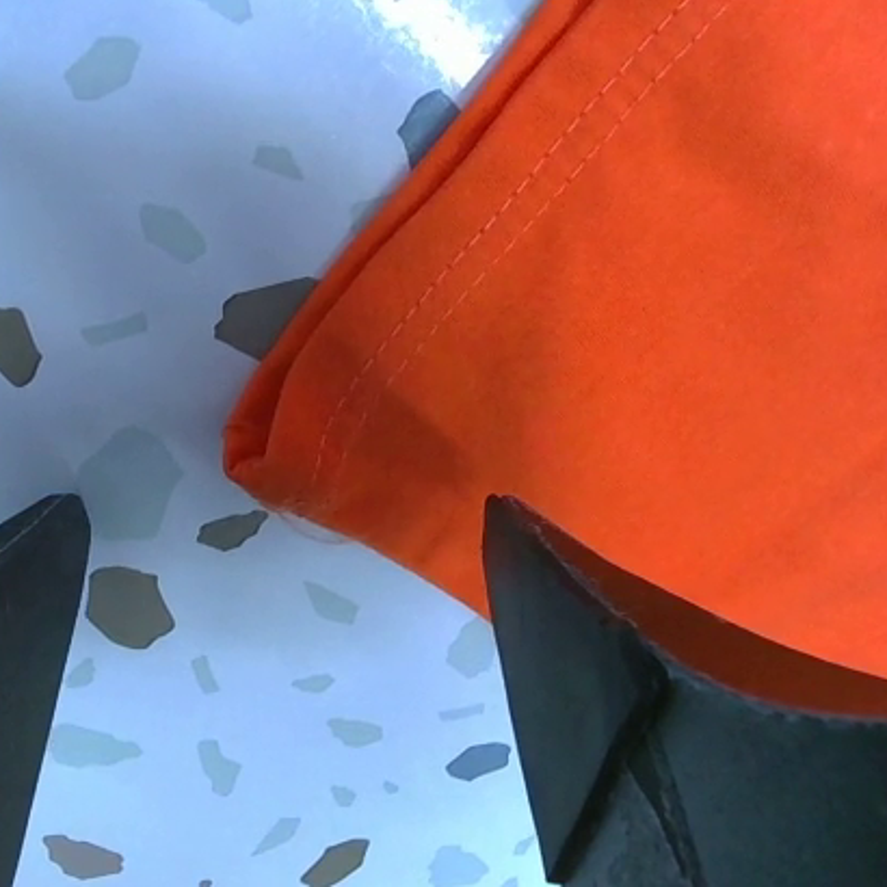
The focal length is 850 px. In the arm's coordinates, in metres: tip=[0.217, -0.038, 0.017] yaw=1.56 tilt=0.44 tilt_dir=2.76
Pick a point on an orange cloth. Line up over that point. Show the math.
Orange cloth: pixel (682, 297)
Where the gripper would land: (281, 514)
Error right in the image ≈ 0.074 m
Error up in the image ≈ 0.035 m
Image right, in the arm's axes = (cos(yaw), sin(yaw)) = (cos(1.56), sin(1.56)) = (0.011, 1.000)
Image up, in the arm's axes = (-sin(yaw), cos(yaw)) = (-1.000, 0.011)
Move = error right · image right + error up · image up = 0.074 · (0.011, 1.000) + 0.035 · (-1.000, 0.011) = (-0.034, 0.074) m
Target = tip + move = (0.217, -0.038) + (-0.034, 0.074) = (0.183, 0.036) m
Distance to move = √((-0.034)² + 0.074²) = 0.081 m
Lined up to begin with (within 0.02 m)? 0.081 ≥ 0.02, so no
